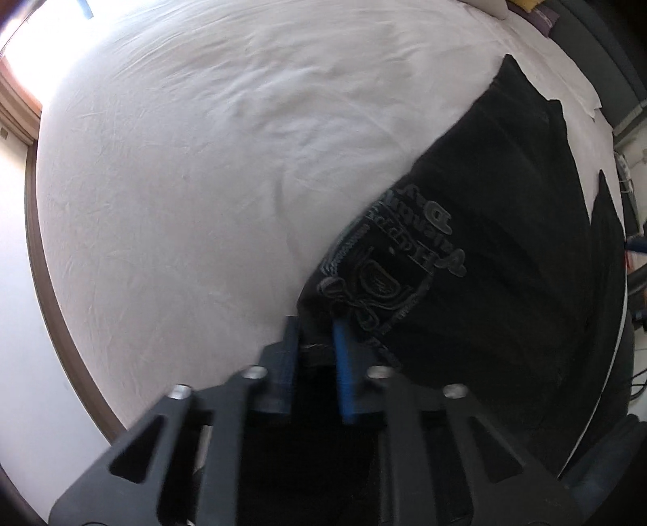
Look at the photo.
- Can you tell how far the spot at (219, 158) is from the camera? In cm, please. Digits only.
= 14.4
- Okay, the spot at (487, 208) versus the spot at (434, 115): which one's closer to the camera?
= spot at (487, 208)
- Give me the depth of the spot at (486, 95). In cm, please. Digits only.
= 19.4
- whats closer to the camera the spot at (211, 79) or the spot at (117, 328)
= spot at (117, 328)
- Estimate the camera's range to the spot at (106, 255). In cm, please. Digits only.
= 12.4
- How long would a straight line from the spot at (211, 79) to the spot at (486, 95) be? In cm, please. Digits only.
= 30.2
